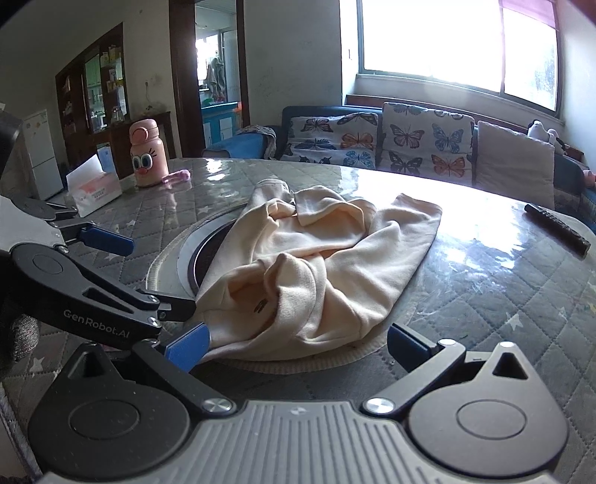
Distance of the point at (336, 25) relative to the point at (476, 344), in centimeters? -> 213 cm
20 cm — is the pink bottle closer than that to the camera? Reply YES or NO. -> NO
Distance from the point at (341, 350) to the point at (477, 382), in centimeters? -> 15 cm
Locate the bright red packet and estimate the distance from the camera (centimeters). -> I don't see a bright red packet.
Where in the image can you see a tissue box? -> (95, 184)
